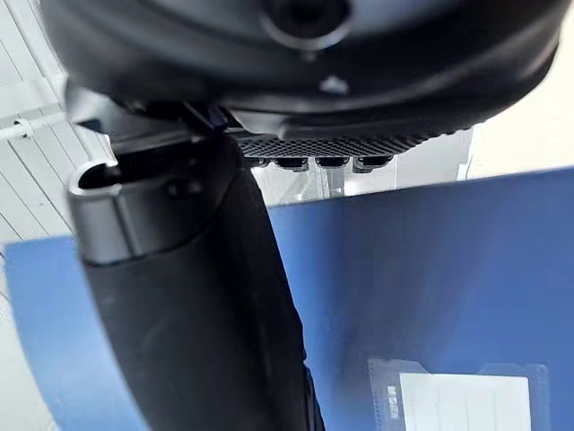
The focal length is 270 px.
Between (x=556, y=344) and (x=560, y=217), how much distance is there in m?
0.05

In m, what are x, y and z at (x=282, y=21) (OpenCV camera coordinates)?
(-0.001, -0.029, 0.040)

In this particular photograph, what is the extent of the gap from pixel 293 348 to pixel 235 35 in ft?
0.23

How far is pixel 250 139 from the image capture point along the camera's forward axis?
0.234 feet

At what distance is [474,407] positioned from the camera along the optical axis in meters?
0.11

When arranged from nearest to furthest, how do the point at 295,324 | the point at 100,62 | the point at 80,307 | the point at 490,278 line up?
1. the point at 100,62
2. the point at 295,324
3. the point at 490,278
4. the point at 80,307

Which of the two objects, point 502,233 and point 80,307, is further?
point 80,307

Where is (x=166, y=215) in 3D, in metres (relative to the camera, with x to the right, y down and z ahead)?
(-0.022, -0.001, 0.048)

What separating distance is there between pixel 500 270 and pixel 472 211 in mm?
24

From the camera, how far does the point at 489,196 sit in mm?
98

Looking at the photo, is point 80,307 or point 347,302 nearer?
point 347,302

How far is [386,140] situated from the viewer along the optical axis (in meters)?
0.07

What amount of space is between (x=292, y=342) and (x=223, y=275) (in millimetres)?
33

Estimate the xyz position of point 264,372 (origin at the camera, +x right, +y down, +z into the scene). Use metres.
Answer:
(-0.006, 0.034, 0.061)

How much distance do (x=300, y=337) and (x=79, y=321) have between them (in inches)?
4.96

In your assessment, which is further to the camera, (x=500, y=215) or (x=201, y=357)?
(x=500, y=215)

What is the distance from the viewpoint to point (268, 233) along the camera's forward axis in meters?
0.07

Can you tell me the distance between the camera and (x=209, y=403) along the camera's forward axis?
0.06 m

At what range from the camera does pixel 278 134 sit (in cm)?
6.3

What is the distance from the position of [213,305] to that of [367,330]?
0.08 meters

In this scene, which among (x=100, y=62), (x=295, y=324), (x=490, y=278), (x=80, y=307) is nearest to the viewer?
(x=100, y=62)

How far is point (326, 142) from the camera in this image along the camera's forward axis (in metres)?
0.07

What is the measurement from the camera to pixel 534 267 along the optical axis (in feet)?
0.32
